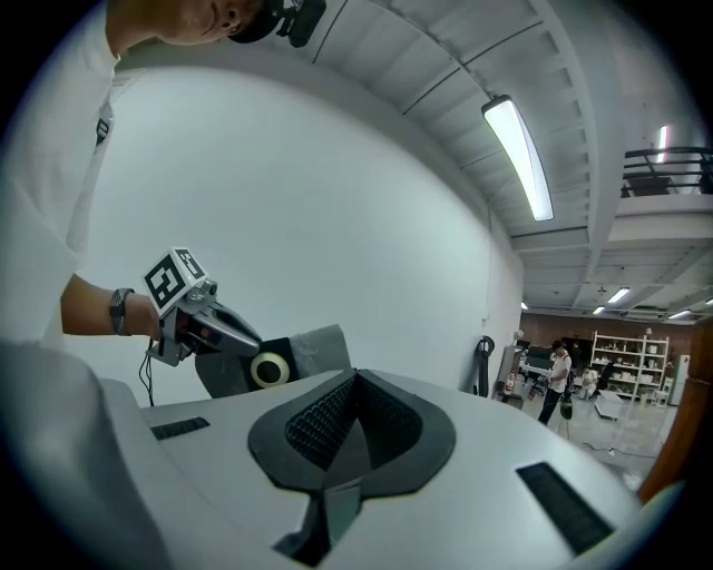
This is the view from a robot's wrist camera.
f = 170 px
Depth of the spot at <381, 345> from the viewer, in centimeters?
Maybe 76.5cm.
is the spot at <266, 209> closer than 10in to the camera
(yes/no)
No.
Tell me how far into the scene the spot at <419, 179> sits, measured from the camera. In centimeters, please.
Roughly 89.2cm.
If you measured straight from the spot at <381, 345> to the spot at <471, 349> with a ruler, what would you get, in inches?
Best guess: 39.6in.
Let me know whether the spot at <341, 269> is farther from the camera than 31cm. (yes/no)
Yes.
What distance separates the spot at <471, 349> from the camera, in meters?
Somewhere near 1.230m.
